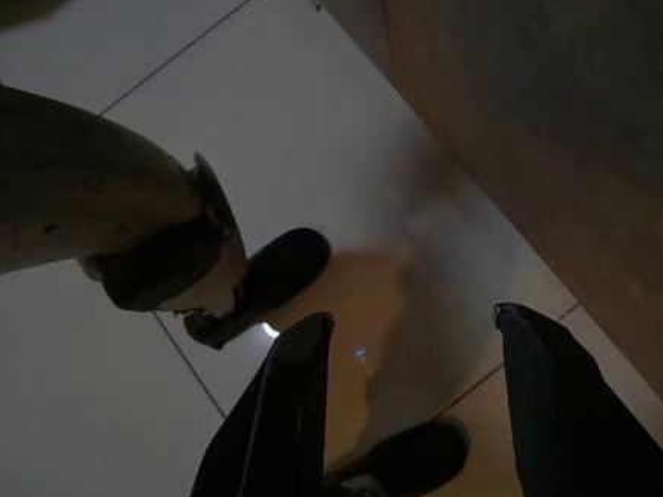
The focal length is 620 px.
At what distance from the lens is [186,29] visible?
0.81m

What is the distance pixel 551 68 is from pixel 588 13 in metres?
0.07

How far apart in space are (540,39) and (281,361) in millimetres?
288

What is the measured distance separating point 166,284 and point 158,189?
0.07 metres

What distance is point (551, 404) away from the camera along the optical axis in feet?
0.28

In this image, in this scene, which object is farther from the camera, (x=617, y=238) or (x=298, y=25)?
(x=298, y=25)

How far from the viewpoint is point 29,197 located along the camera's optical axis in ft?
0.83

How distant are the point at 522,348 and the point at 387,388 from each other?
58.2cm

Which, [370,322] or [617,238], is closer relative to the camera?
[617,238]

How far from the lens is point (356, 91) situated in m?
0.74

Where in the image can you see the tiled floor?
[26,445]

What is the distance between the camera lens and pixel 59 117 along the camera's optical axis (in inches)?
10.78

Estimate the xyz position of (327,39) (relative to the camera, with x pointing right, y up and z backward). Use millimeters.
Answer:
(-5, 257, -762)

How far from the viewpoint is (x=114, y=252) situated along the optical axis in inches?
14.29

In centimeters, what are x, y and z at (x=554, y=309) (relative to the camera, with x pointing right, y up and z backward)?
(23.4, -6.2, -64.7)

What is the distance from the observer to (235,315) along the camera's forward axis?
67.2 centimetres

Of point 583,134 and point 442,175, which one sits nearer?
point 583,134

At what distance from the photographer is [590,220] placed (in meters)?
0.44
